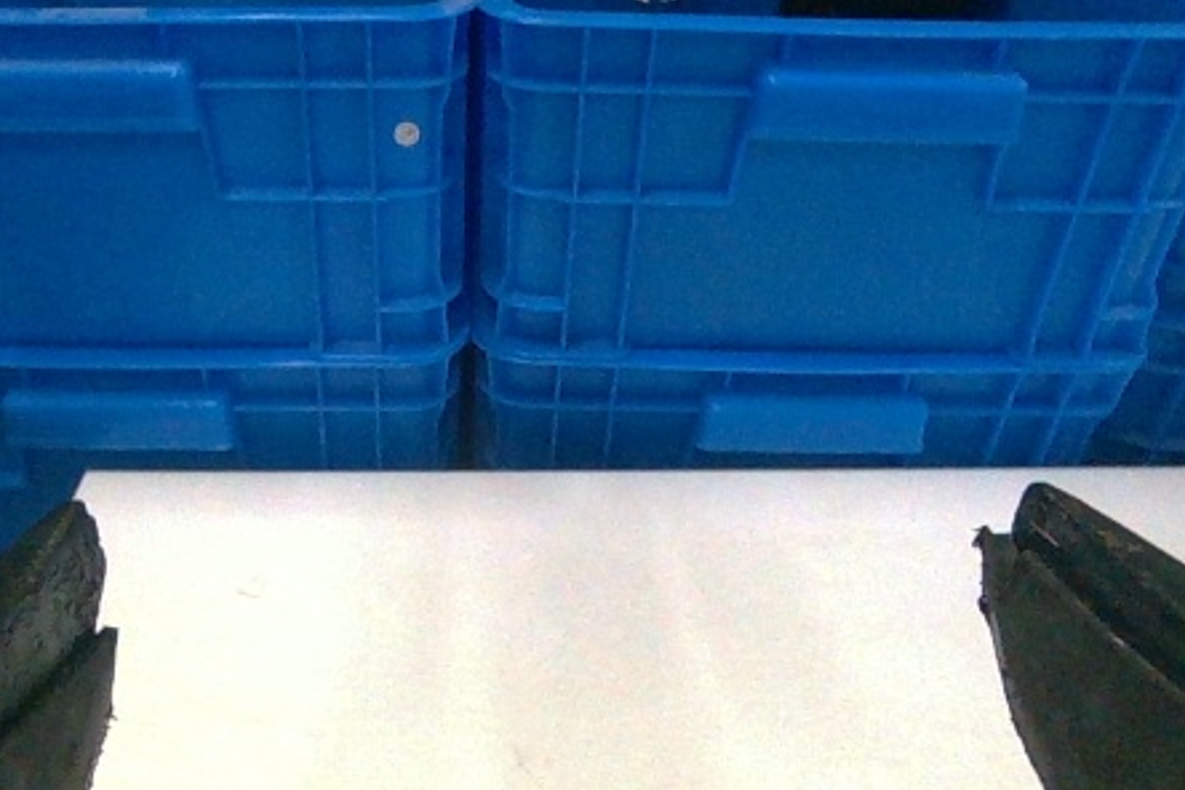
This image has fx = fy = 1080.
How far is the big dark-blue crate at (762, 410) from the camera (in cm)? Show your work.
Actual span ≈ 29.7 cm
Opposite edges: (476, 399), (1097, 423)
Apparent span = √((1097 - 476)² + (423 - 399)²) = 621 px
Distance = focal length × actual span / apparent span = 1080 × 29.7 / 621 = 51.7 cm
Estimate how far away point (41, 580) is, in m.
0.086
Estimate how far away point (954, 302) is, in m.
0.476
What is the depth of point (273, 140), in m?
0.428
